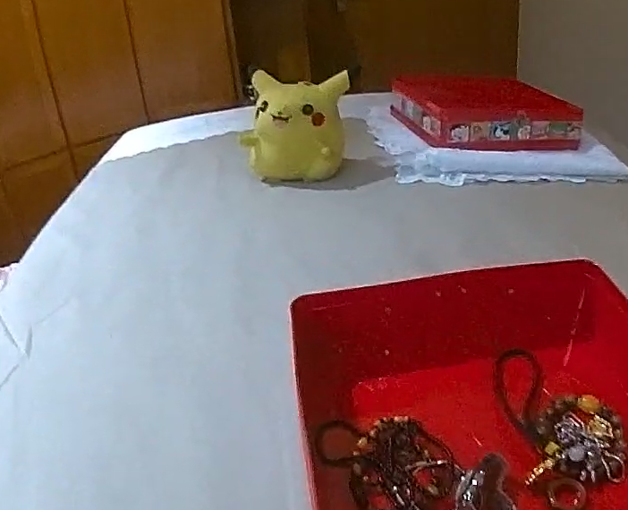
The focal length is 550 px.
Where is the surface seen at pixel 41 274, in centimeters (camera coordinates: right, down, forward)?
(-35.5, 0.4, 65.9)

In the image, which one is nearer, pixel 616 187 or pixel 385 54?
pixel 616 187

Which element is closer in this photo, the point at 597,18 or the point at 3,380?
the point at 3,380

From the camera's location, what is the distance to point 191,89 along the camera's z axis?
2.112 m

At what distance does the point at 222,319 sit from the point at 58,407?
171 mm

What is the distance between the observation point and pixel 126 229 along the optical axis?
0.721 metres

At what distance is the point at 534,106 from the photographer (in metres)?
0.776

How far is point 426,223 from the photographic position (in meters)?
0.630

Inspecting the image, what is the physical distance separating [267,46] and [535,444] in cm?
228.5

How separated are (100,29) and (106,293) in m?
1.783

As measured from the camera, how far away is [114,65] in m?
2.031

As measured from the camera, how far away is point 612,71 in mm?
1697

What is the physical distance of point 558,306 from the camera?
1.391 feet

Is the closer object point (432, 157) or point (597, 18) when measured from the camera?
point (432, 157)

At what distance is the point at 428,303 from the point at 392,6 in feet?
8.169

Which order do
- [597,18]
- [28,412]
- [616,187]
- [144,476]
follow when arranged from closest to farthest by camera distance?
1. [144,476]
2. [28,412]
3. [616,187]
4. [597,18]

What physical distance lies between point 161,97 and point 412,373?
1985 mm

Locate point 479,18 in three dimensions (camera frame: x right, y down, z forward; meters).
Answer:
(0.778, -1.262, 2.556)

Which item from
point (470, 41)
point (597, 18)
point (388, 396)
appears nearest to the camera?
point (388, 396)

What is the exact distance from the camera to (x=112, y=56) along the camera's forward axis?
2.009m

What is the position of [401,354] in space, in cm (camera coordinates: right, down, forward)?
(6.9, 7.9, 42.7)

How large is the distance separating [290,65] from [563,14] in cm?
118.0

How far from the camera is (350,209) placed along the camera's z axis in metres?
0.676
